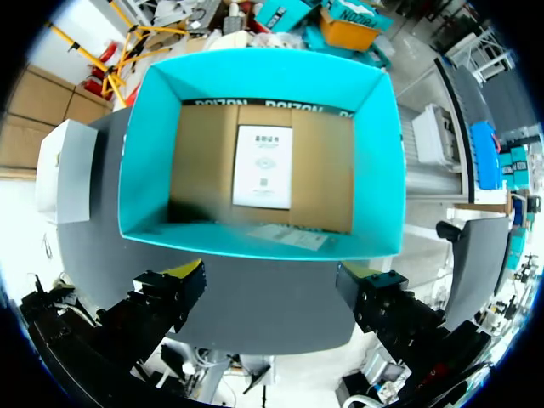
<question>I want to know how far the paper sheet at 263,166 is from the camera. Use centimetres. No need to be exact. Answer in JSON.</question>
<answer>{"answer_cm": 34}</answer>
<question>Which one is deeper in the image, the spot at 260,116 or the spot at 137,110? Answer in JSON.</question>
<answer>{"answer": "spot at 260,116"}</answer>
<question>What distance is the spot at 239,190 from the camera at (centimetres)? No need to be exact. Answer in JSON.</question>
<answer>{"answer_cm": 35}</answer>
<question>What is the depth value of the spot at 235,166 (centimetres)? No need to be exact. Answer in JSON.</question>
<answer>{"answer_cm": 34}</answer>
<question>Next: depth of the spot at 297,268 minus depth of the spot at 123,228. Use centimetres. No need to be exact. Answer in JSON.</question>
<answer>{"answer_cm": 16}</answer>
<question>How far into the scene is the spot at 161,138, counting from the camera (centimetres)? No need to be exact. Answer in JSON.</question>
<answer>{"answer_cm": 28}</answer>
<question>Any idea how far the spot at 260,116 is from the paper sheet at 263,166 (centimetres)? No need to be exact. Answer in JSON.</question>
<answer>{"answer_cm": 11}</answer>
